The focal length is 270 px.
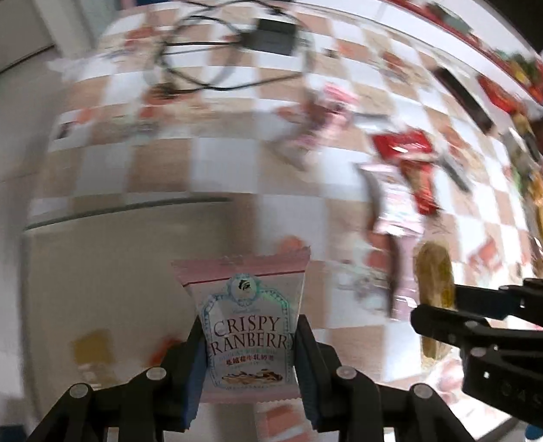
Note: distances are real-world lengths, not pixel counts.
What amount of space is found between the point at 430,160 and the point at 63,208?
405 millimetres

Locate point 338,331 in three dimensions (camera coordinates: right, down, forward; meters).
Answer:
(0.058, 0.091, 0.205)

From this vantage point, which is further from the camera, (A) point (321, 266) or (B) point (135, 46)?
(B) point (135, 46)

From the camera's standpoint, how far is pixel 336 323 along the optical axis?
0.207m

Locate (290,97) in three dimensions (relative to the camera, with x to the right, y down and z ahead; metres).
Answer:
(0.022, -0.136, 0.270)

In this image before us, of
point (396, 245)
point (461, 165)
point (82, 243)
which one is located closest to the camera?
point (82, 243)

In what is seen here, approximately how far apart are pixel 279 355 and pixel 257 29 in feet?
1.090

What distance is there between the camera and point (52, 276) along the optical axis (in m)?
0.174

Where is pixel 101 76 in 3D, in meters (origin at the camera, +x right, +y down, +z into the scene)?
(-0.206, -0.194, 0.249)

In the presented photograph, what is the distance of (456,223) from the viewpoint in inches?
10.30

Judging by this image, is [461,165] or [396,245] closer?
[396,245]

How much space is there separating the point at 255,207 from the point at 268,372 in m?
0.148

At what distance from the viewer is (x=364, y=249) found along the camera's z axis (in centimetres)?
23.0

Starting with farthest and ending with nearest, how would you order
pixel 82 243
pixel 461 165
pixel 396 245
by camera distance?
pixel 461 165 > pixel 396 245 > pixel 82 243

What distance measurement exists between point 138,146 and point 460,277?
367mm

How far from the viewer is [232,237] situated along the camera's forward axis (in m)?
0.213

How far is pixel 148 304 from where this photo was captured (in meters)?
0.183

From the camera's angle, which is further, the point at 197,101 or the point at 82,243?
the point at 197,101

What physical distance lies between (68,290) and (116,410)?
17.9cm

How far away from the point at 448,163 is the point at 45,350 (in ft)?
1.615

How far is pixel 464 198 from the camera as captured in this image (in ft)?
0.906

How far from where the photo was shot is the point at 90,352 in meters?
0.161

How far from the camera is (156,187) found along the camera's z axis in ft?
0.715
